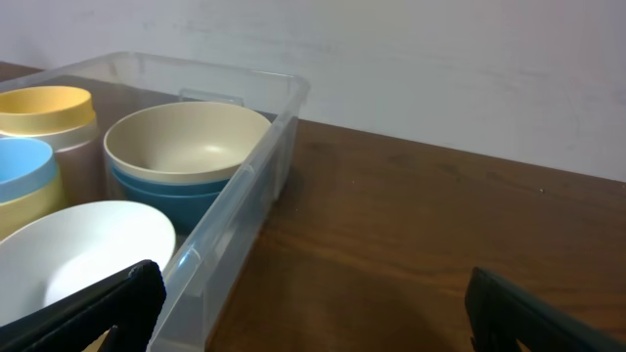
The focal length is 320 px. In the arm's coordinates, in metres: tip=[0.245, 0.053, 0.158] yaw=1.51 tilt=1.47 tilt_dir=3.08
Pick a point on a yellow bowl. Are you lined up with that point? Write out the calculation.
Yellow bowl: at (42, 201)
Where the gripper would land, going straight down: below the picture
Offset right in the picture ~ -0.209 m
Offset up in the picture ~ 0.136 m
Picture right, in the arm's axes = (cos(yaw), sin(yaw)) = (cos(1.51), sin(1.51)) = (0.061, 0.998)
Picture up, in the arm's axes = (-sin(yaw), cos(yaw)) = (-0.998, 0.061)
Move = offset right * picture right + offset up * picture up = -0.209 * (0.061, 0.998) + 0.136 * (-0.998, 0.061) = (-0.148, -0.200) m
New position = tip + move = (0.245, 0.053) + (-0.148, -0.200) = (0.097, -0.147) m
Length of the move = sqrt((-0.148)**2 + (-0.200)**2) = 0.249 m
Lined up (within 0.02 m)? 0.249 >= 0.02, so no
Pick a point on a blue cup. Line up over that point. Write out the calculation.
Blue cup: at (26, 154)
Where the gripper would land, going straight down: below the picture
Offset right in the picture ~ -0.237 m
Offset up in the picture ~ 0.168 m
Picture right, in the arm's axes = (cos(yaw), sin(yaw)) = (cos(1.51), sin(1.51)) = (0.061, 0.998)
Picture up, in the arm's axes = (-sin(yaw), cos(yaw)) = (-0.998, 0.061)
Move = offset right * picture right + offset up * picture up = -0.237 * (0.061, 0.998) + 0.168 * (-0.998, 0.061) = (-0.182, -0.226) m
New position = tip + move = (0.245, 0.053) + (-0.182, -0.226) = (0.063, -0.173) m
Length of the move = sqrt((-0.182)**2 + (-0.226)**2) = 0.290 m
Lined up before moving (within 0.02 m)? 0.290 >= 0.02, so no
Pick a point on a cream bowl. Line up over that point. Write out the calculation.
Cream bowl: at (181, 142)
Where the gripper would land, going straight down: below the picture
Offset right in the picture ~ -0.162 m
Offset up in the picture ~ 0.301 m
Picture right, in the arm's axes = (cos(yaw), sin(yaw)) = (cos(1.51), sin(1.51)) = (0.061, 0.998)
Picture up, in the arm's axes = (-sin(yaw), cos(yaw)) = (-0.998, 0.061)
Move = offset right * picture right + offset up * picture up = -0.162 * (0.061, 0.998) + 0.301 * (-0.998, 0.061) = (-0.310, -0.143) m
New position = tip + move = (0.245, 0.053) + (-0.310, -0.143) = (-0.065, -0.090) m
Length of the move = sqrt((-0.310)**2 + (-0.143)**2) = 0.341 m
Lined up before moving (within 0.02 m)? 0.341 >= 0.02, so no
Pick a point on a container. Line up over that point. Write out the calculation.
Container: at (133, 82)
Where the gripper would land, going straight down: below the picture
Offset right in the picture ~ -0.244 m
Offset up in the picture ~ 0.369 m
Picture right, in the arm's axes = (cos(yaw), sin(yaw)) = (cos(1.51), sin(1.51)) = (0.061, 0.998)
Picture up, in the arm's axes = (-sin(yaw), cos(yaw)) = (-0.998, 0.061)
Move = offset right * picture right + offset up * picture up = -0.244 * (0.061, 0.998) + 0.369 * (-0.998, 0.061) = (-0.383, -0.221) m
New position = tip + move = (0.245, 0.053) + (-0.383, -0.221) = (-0.138, -0.168) m
Length of the move = sqrt((-0.383)**2 + (-0.221)**2) = 0.442 m
Lined up before moving (within 0.02 m)? 0.442 >= 0.02, so no
